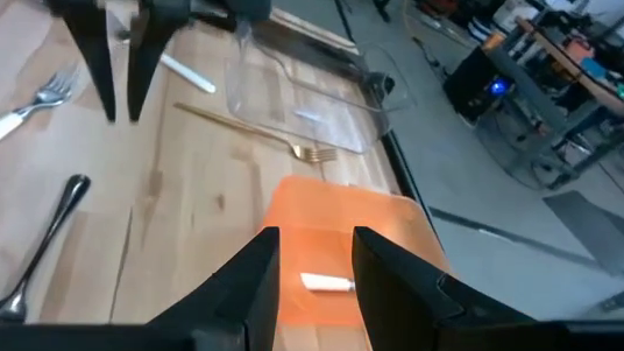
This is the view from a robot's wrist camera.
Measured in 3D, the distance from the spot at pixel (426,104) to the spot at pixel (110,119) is 135.2 in.
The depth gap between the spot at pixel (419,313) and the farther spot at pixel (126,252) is 9.2 in.
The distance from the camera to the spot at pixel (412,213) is 17.4 in.
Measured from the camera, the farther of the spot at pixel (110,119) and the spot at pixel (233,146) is the spot at pixel (233,146).
